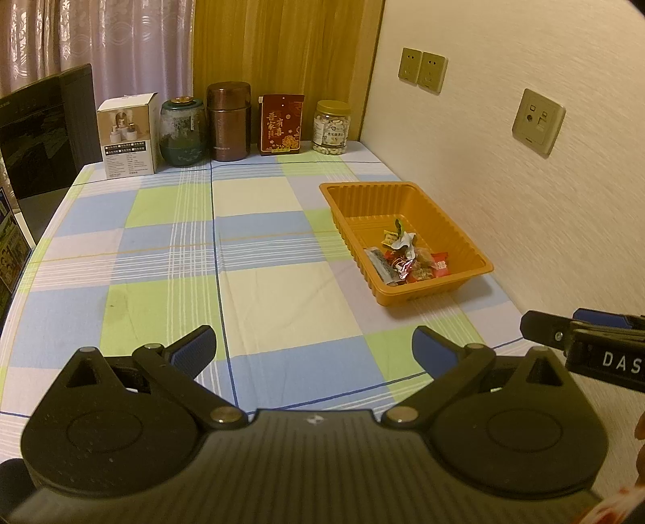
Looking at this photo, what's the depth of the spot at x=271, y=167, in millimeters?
713 millimeters.
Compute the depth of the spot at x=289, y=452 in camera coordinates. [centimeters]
5 centimeters.
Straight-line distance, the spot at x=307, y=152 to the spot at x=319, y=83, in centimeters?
21 centimeters.
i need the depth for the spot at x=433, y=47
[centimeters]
52 centimeters.
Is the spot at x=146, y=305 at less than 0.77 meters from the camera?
Yep.
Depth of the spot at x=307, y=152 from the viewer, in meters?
0.80 meters.
